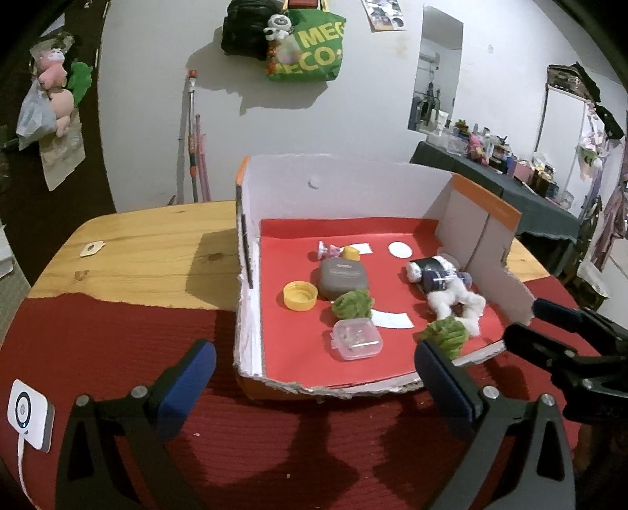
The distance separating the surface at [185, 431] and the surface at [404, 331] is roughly 201 millimetres.
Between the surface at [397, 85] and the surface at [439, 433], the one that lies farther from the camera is the surface at [397, 85].
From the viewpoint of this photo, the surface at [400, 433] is 137 millimetres away.
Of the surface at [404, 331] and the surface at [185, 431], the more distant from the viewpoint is the surface at [404, 331].
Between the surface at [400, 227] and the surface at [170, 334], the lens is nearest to the surface at [170, 334].
